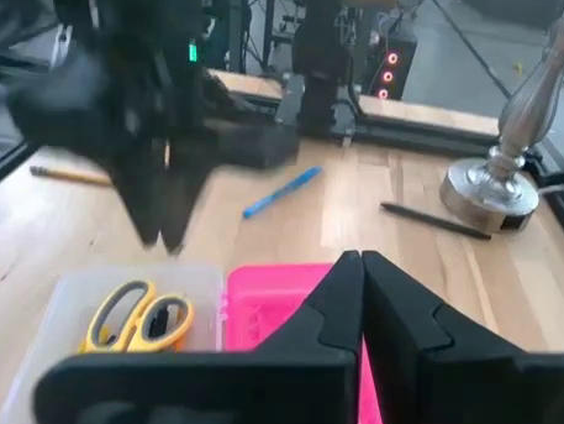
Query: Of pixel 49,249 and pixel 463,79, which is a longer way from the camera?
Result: pixel 463,79
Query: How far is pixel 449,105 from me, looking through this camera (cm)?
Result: 288 centimetres
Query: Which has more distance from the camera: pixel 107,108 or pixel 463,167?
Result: pixel 463,167
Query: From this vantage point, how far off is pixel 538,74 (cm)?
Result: 43 centimetres
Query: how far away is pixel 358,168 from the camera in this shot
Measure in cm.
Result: 59 centimetres
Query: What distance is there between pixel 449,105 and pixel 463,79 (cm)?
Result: 64 centimetres
